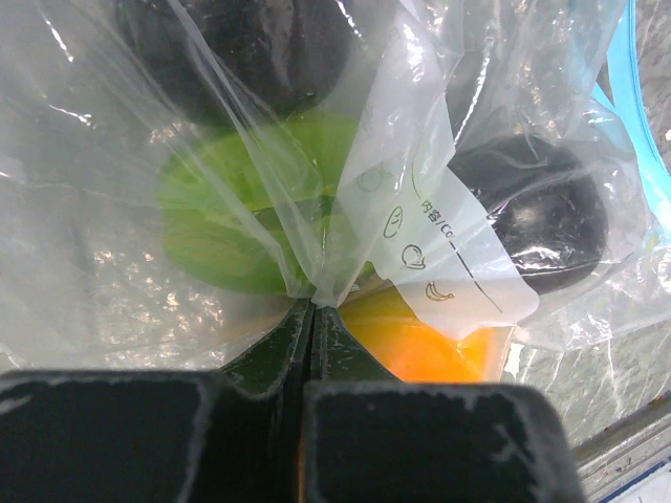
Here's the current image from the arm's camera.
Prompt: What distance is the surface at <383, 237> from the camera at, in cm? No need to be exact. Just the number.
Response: 13

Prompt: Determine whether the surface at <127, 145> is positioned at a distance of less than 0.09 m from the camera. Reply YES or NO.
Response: NO

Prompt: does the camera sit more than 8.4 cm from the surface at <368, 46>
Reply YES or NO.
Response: YES

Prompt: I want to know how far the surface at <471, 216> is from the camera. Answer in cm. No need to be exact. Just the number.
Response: 14

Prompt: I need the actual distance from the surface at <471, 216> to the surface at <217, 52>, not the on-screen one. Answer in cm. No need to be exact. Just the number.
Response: 10

